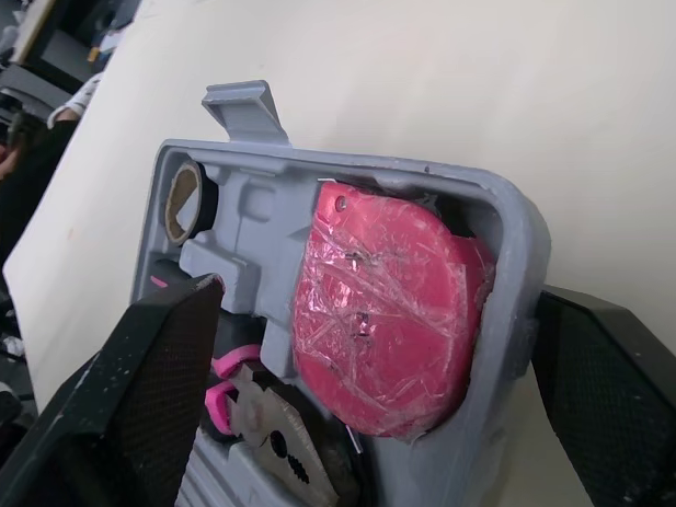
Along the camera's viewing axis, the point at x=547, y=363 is 0.086 m out.
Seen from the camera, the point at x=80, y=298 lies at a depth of 0.362 m.
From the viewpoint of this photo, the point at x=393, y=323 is 0.094 m away.
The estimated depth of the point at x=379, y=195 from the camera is 0.104 m.
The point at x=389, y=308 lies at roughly 0.095 m from the camera.
